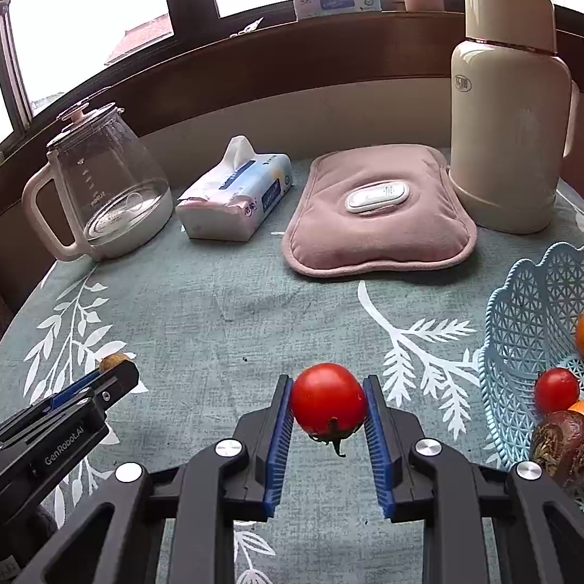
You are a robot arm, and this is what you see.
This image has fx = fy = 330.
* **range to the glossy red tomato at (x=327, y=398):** 10.2 cm
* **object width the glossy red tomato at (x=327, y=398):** 2.6 cm
